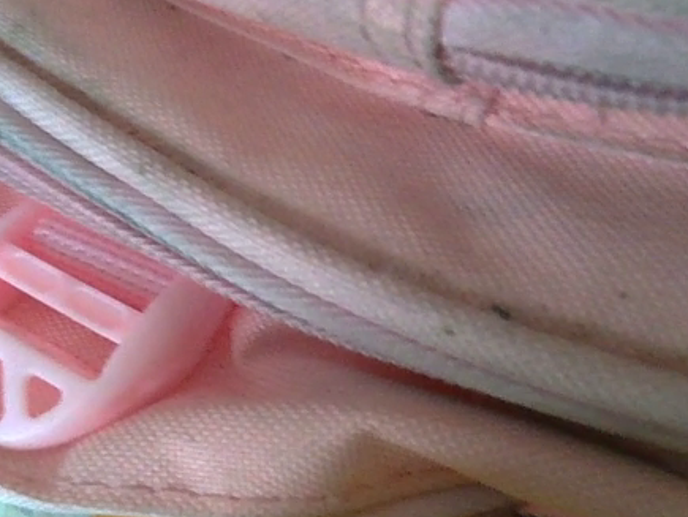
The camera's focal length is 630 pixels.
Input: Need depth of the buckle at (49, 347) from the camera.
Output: 74 mm
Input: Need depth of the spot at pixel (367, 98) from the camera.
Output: 72 mm
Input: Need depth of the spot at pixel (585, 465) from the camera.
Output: 60 mm
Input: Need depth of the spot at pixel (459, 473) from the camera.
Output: 64 mm
